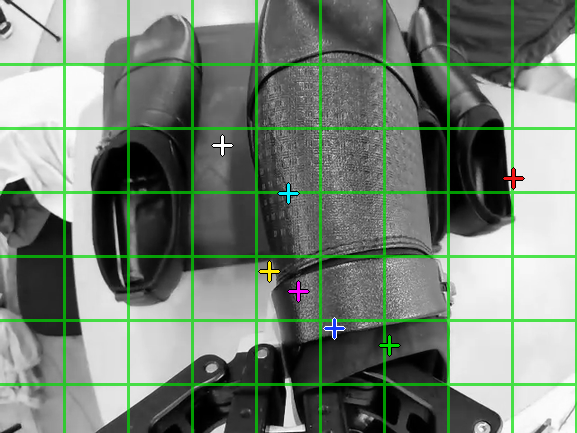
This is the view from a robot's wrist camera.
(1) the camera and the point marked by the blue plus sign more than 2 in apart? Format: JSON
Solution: {"result": true}
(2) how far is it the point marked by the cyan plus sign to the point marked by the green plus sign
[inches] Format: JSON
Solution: {"result_in": 2.2}
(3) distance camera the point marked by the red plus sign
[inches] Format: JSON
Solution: {"result_in": 18.7}
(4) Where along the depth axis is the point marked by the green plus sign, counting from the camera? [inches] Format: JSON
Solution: {"result_in": 3.4}
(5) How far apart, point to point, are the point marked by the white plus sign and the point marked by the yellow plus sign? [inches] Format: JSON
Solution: {"result_in": 6.2}
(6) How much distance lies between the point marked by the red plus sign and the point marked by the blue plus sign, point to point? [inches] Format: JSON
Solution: {"result_in": 21.4}
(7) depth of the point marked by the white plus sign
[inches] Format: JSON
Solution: {"result_in": 12.0}
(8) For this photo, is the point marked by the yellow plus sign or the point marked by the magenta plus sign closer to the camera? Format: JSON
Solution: {"result": "point marked by the magenta plus sign"}
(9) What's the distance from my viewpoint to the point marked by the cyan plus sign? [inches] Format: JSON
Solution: {"result_in": 4.1}
